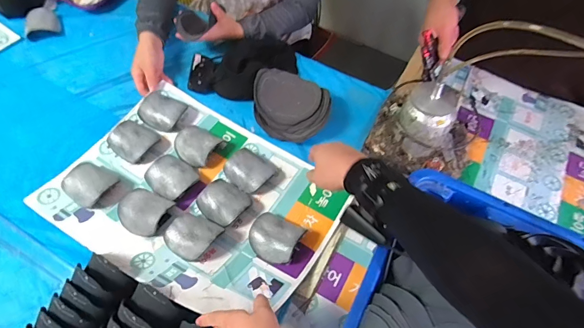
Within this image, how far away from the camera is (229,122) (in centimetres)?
84.1

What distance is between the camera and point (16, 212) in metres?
0.707

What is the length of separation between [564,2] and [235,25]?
0.714 metres

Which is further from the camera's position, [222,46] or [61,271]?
[222,46]

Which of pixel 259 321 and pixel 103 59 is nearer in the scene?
pixel 259 321

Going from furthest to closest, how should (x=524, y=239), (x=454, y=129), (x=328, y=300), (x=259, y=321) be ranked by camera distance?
(x=454, y=129), (x=328, y=300), (x=524, y=239), (x=259, y=321)

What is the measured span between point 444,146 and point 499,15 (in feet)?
1.188

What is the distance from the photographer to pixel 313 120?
2.610 feet

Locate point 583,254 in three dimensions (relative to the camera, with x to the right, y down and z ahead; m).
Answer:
(0.428, 0.133, 0.538)

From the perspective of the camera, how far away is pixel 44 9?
991 millimetres

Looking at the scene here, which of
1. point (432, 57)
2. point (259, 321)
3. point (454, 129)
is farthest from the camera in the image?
point (454, 129)

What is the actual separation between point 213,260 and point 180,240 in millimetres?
69

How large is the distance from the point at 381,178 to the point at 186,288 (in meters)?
0.363

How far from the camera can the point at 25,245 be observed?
2.234 ft

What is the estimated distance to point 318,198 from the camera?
74.4cm

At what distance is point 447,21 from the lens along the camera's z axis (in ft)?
2.404

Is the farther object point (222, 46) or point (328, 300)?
point (222, 46)

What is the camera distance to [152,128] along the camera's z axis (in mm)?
809

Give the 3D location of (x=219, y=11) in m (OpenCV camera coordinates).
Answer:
(-0.172, -0.363, 0.871)

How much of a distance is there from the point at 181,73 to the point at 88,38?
11.20 inches

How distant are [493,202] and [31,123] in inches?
37.72

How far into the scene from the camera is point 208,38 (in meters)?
0.913

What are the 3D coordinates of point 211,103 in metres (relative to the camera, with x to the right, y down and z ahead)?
(-0.191, -0.143, 0.870)
